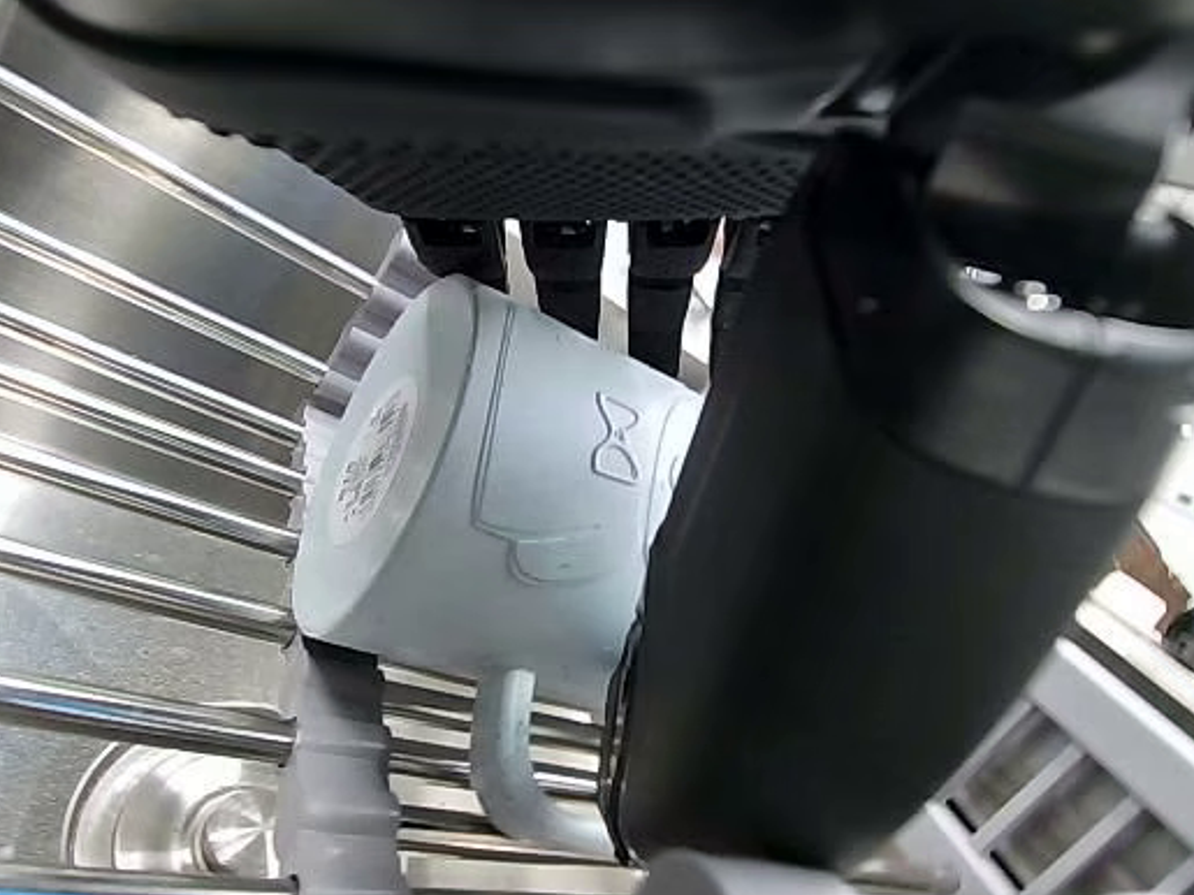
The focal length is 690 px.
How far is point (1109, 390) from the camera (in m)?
0.043
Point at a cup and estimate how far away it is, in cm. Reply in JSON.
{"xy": [485, 492], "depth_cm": 9.1}
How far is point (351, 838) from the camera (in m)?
0.094
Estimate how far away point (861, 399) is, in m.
0.047
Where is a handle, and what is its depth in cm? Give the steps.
Pixel: (518, 770)
Edge pixels: (480, 683), (556, 850)
Apparent span = √((556 - 480)² + (850 - 683)²) = 183 px
Actual span ≈ 2.8 cm
Distance = focal length × actual span / apparent span = 690 × 2.8 / 183 = 10.6 cm
